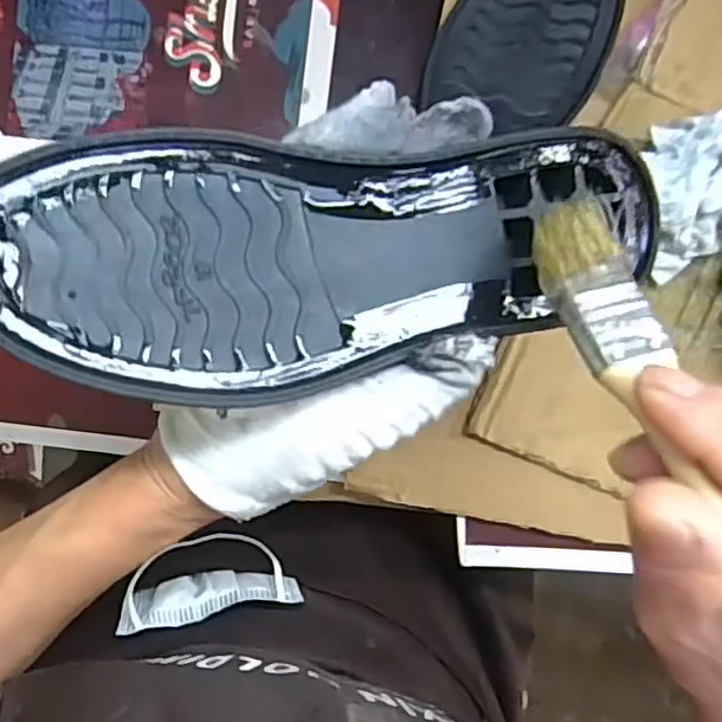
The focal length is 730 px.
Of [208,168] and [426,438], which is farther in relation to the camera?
[426,438]

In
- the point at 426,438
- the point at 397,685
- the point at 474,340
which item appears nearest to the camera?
the point at 474,340

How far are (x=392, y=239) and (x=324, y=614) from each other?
20.5cm

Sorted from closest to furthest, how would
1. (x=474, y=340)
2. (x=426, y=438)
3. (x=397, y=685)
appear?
(x=474, y=340) → (x=397, y=685) → (x=426, y=438)

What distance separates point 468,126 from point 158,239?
0.101m

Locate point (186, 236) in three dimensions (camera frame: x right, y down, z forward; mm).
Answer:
(-52, -36, 217)

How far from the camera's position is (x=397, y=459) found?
391 mm

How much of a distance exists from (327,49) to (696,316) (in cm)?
23.7

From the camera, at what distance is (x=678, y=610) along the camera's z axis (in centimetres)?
18.4

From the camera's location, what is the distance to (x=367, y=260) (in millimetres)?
232

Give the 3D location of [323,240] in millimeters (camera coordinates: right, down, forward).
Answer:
(-13, -35, 229)

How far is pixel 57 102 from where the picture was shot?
16.11 inches

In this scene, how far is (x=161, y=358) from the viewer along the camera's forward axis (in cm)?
20.9

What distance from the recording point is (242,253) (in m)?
0.221

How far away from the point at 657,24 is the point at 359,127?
0.819 ft

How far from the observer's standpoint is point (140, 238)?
8.30 inches

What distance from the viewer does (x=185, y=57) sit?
416 mm

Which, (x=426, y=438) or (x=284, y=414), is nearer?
(x=284, y=414)

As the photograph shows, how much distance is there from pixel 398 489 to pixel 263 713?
0.194 metres

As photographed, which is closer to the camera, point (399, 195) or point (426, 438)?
point (399, 195)

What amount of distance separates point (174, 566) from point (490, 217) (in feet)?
0.795

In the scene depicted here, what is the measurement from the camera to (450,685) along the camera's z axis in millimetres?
378

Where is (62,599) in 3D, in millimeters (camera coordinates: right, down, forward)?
(-118, 94, 266)
